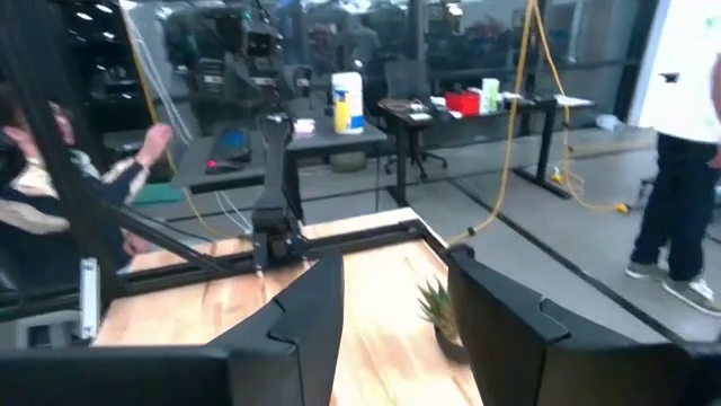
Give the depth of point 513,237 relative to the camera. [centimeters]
Depth: 260.3 cm.
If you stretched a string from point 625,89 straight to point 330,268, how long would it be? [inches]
It's about 229.5 in.
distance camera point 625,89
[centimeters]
The depth is 465.0 cm.
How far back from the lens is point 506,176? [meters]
About 3.593 m.
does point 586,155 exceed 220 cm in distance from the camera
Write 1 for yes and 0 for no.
1
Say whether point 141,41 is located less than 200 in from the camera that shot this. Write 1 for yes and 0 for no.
1
